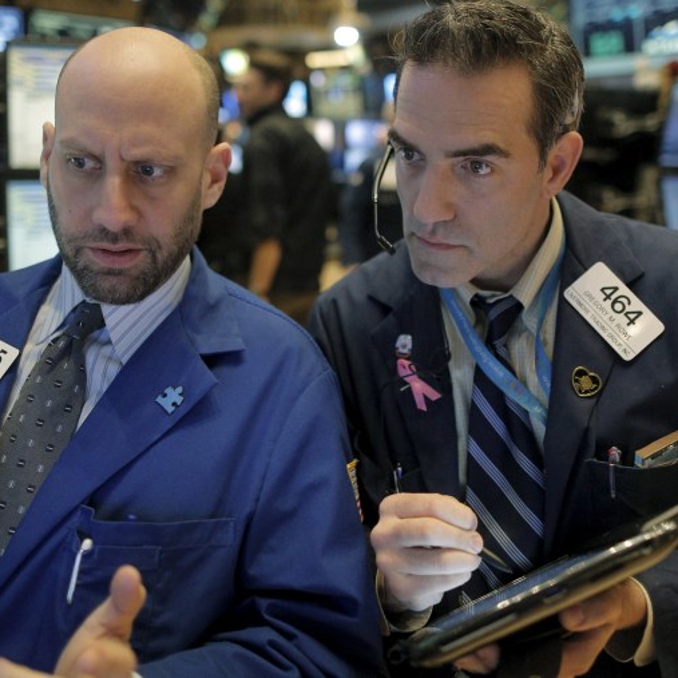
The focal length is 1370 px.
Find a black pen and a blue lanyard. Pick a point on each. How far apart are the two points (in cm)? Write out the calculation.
Black pen: at (483, 551), depth ≈ 126.0 cm
Blue lanyard: at (495, 364), depth ≈ 133.3 cm
Offset in the image plane ≈ 17.2 cm
Depth offset = 133.3 - 126.0 = 7.3 cm
Total distance = sqrt(offset in the image plane^2 + depth offset^2) = sqrt(17.2^2 + 7.3^2) = 18.7 cm
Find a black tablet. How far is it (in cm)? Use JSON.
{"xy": [550, 590], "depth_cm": 106.4}
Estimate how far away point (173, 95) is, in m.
1.239
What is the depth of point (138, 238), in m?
1.255
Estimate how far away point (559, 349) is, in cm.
132.5
